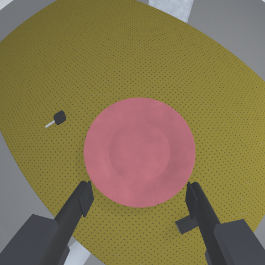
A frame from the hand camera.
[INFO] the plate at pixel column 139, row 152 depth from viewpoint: 28.6 centimeters
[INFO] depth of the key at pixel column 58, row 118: 31.3 centimeters
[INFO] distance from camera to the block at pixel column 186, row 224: 22.3 centimeters
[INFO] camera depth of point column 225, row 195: 25.6 centimeters
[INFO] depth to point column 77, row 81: 34.1 centimeters
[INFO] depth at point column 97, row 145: 28.3 centimeters
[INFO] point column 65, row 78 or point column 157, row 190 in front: Point column 157, row 190
